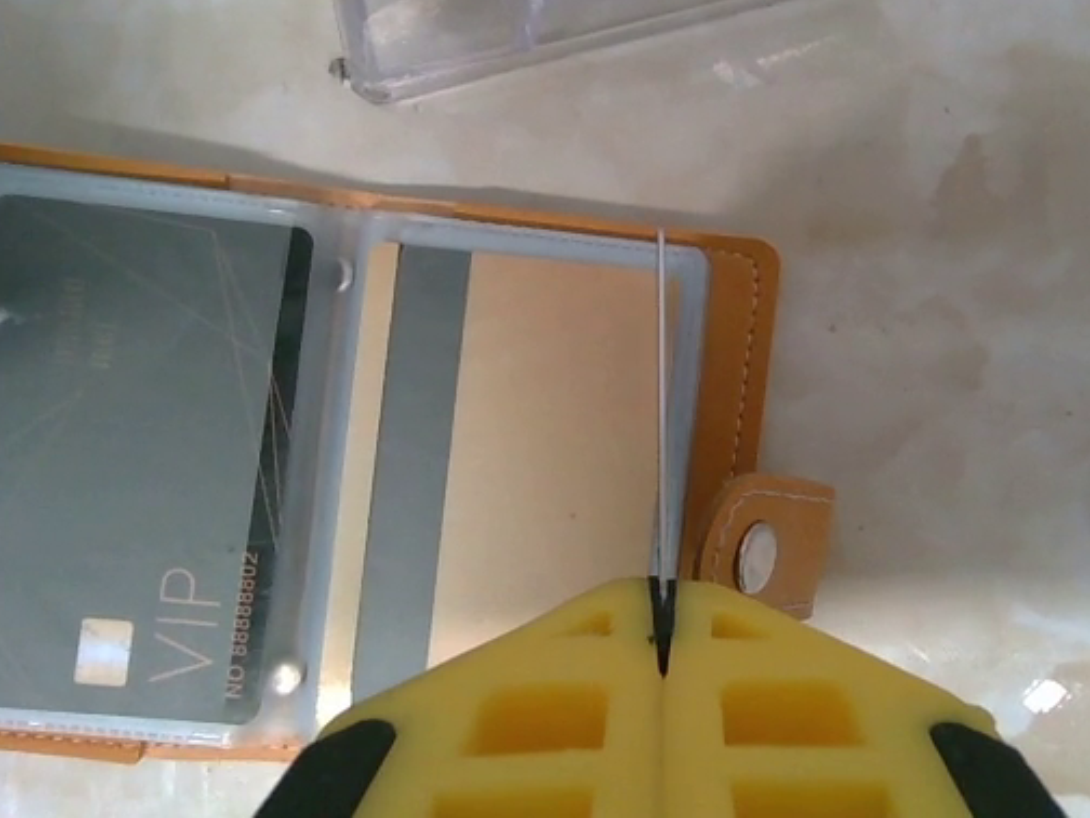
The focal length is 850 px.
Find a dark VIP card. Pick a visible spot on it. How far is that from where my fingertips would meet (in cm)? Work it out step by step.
Where the fingertips would meet: pixel (667, 629), depth ≈ 9.3 cm
Dark VIP card: pixel (139, 332), depth ≈ 14.8 cm
Ahead = object depth − fingertip depth = 14.8 − 9.3 = 5.5 cm
Right of the fingertips ≈ -9.3 cm
Down from the fingertips ≈ -3.1 cm
Straight-line distance = √(ahead² + right² + down²) = √(5.5² + (-9.3)² + (-3.1)²) = 11.2 cm
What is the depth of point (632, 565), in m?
0.144
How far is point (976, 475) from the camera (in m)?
0.149
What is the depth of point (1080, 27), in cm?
15.1
